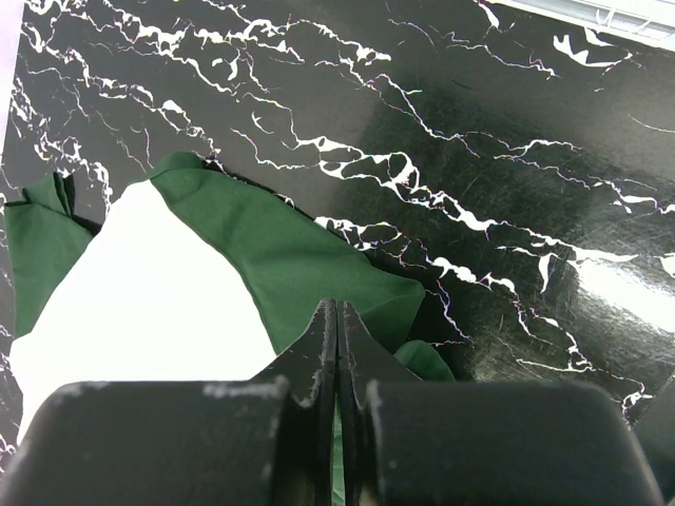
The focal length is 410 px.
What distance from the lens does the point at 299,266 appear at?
0.313 metres

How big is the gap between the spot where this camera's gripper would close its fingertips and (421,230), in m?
0.142

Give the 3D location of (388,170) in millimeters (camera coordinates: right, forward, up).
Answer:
(32, 281, 59)

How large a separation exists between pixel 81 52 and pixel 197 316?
0.315 metres

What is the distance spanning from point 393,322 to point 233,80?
235 mm

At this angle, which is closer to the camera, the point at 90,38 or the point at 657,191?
the point at 657,191

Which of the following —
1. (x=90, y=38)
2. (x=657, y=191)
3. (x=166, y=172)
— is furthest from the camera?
(x=90, y=38)

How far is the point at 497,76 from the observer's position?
0.243 meters

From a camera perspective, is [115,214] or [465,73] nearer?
[465,73]

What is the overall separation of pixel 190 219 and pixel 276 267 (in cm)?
8.2

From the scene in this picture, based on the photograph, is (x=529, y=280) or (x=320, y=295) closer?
(x=529, y=280)

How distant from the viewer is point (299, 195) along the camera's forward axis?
1.043ft

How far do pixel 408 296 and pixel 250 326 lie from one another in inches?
5.88

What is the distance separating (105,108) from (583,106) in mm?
431

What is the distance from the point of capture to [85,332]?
0.466m

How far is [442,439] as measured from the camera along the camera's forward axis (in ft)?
0.103

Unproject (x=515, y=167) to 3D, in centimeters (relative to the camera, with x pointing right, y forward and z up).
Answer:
(10.3, 24.4, 5.4)

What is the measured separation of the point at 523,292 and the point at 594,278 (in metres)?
0.038

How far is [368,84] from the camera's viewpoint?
0.283 m

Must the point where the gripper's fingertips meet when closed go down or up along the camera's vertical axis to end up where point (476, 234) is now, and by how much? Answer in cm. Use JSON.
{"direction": "up", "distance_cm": 3.4}

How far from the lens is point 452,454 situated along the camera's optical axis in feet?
0.101

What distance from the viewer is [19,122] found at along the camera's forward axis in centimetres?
50.5

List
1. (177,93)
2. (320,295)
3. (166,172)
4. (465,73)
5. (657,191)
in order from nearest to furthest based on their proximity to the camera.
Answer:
(657,191) → (465,73) → (320,295) → (166,172) → (177,93)

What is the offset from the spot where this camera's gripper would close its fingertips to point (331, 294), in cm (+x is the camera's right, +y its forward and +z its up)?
(-0.6, 15.5, -0.8)

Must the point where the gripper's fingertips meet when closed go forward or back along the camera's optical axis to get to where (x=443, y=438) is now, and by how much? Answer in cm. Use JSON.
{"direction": "back", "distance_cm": 11.8}

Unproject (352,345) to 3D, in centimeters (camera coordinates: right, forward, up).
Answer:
(0.3, 10.1, -2.1)

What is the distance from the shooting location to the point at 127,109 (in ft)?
1.331
